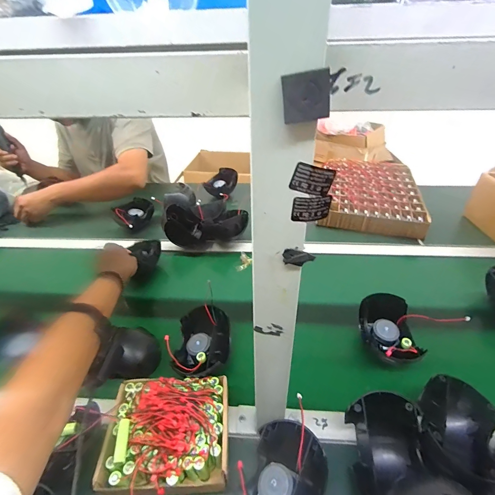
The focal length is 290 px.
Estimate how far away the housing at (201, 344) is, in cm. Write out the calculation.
Endpoints: (201, 305), (201, 377)
Actual size ≈ 12.7 cm
Size in pixels = 377 - 305 = 72 px
Depth = focal length × actual size / size in pixels = 290 × 12.7 / 72 = 51.2 cm
